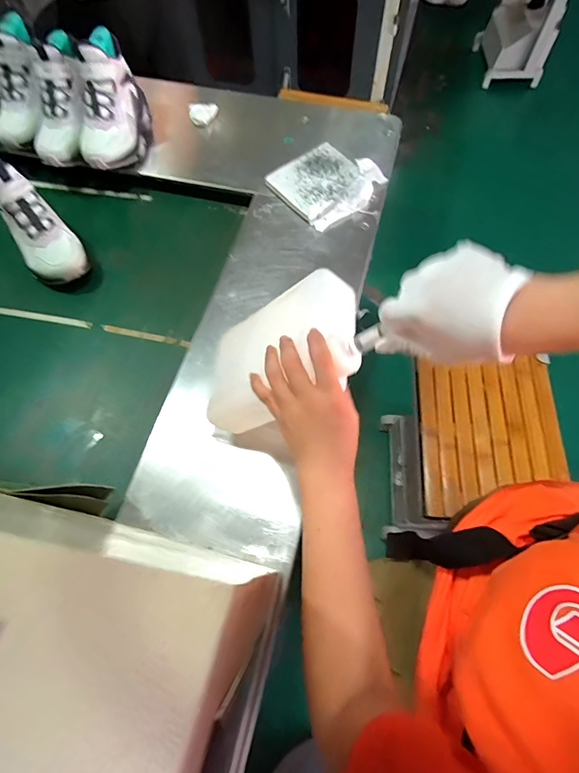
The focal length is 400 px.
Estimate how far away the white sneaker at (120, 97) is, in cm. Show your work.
Edges: (103, 26), (104, 170)
Physical size across the view ~ 27.1 cm
Size in the image = sqrt((104 - 103)**2 + (170 - 26)**2) = 144 px
Distance = focal length * physical size / size in the image = 400 * 27.1 / 144 = 75.3 cm
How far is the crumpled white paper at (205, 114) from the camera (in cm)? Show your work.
Edges: (188, 113), (218, 113)
Physical size across the view ~ 6.4 cm
Size in the image = 218 - 188 = 30 px
Distance = focal length * physical size / size in the image = 400 * 6.4 / 30 = 85.3 cm
